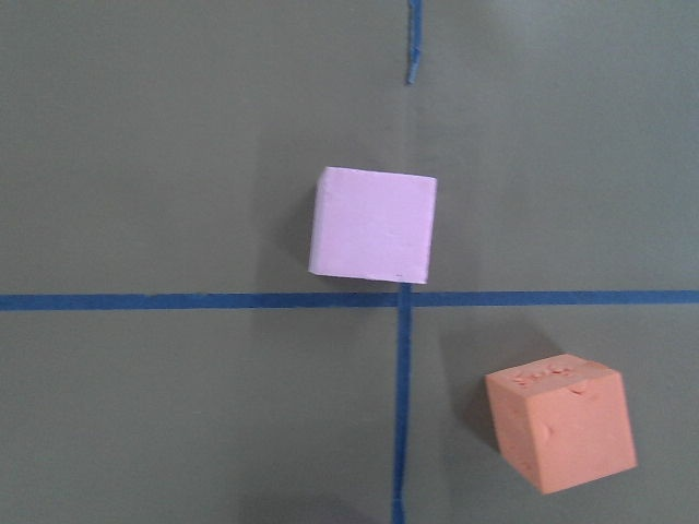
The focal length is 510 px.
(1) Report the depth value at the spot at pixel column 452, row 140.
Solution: 34.6 cm
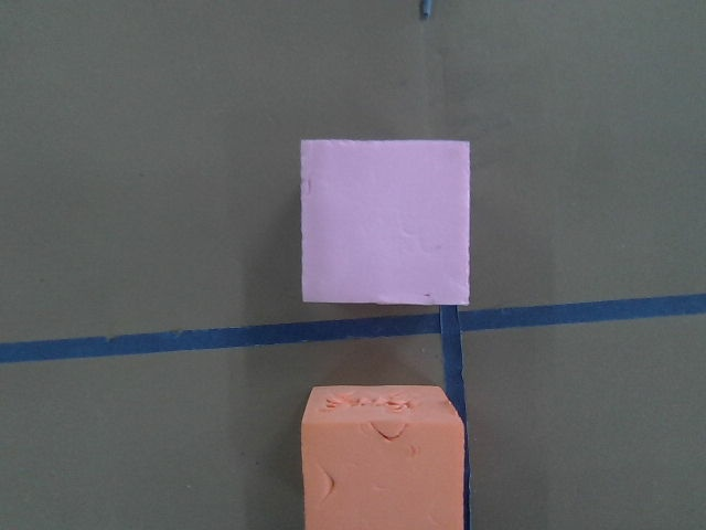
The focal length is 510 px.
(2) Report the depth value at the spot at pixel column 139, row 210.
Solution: 24.7 cm
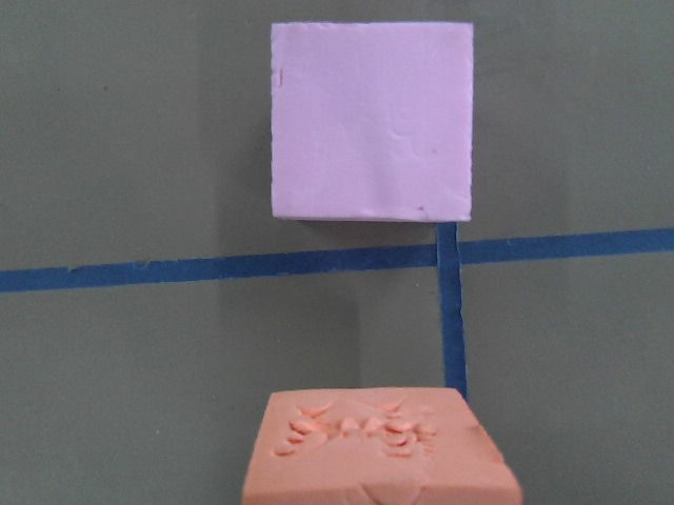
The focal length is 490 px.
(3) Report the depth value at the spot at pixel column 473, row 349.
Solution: 21.3 cm
